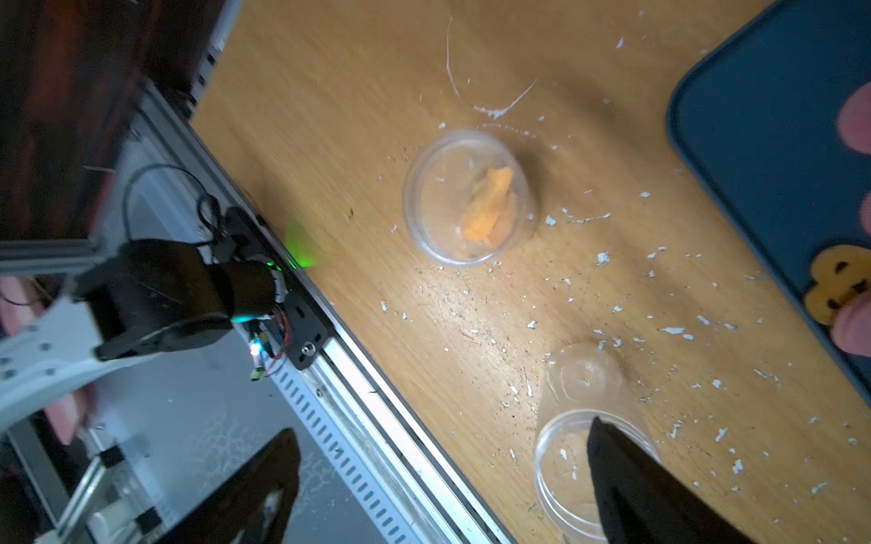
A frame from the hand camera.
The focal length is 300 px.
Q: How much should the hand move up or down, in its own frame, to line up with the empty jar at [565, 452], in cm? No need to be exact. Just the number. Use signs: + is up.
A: -6
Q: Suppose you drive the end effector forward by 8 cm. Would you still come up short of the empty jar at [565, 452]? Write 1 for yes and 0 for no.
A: 0
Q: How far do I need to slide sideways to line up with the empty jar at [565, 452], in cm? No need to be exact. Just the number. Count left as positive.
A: -6
